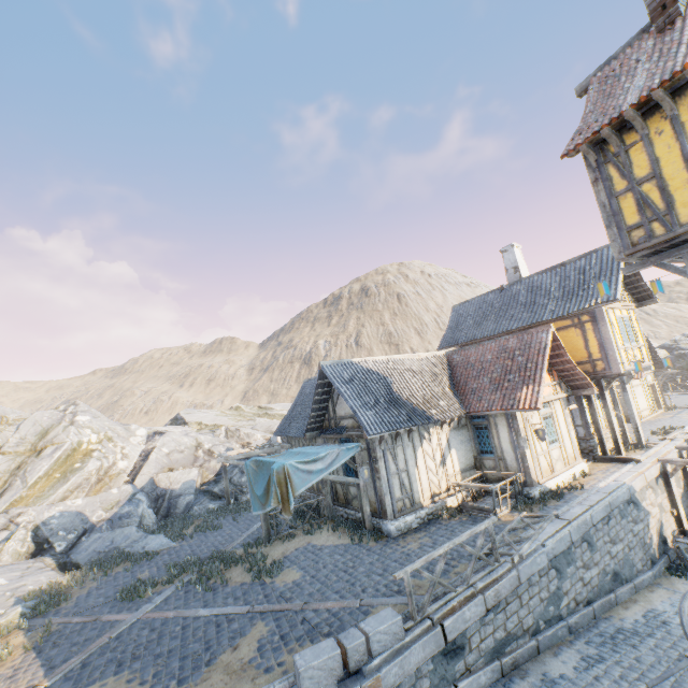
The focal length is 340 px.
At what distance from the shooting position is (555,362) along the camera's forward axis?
15.0 meters

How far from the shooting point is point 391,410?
1324 cm

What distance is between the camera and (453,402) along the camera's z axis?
15.1 meters

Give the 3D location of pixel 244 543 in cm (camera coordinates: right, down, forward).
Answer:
(-384, 770, 1329)

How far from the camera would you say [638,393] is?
80.2 ft

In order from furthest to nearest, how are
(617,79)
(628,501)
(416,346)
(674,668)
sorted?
(416,346) → (628,501) → (617,79) → (674,668)

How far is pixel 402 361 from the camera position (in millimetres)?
16422

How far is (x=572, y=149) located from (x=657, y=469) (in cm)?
1366

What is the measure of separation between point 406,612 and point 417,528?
475 centimetres

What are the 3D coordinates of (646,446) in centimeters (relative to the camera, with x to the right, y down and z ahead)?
(1493, 506, 1697)

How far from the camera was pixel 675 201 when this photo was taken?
7266mm

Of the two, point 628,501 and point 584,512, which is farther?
point 628,501

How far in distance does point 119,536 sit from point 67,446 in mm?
7224

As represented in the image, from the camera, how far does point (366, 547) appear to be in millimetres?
11102

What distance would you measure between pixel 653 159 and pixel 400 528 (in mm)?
12158

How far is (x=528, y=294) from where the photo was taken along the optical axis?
19.2 meters

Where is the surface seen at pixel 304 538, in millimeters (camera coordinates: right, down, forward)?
(-1461, 7223, 12805)

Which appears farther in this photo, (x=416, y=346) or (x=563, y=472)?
(x=416, y=346)

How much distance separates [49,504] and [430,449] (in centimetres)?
1784

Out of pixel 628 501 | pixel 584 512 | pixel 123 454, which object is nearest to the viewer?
pixel 584 512

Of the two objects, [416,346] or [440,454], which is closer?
[440,454]

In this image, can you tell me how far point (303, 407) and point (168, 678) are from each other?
1326cm

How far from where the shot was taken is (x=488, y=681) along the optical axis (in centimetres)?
722
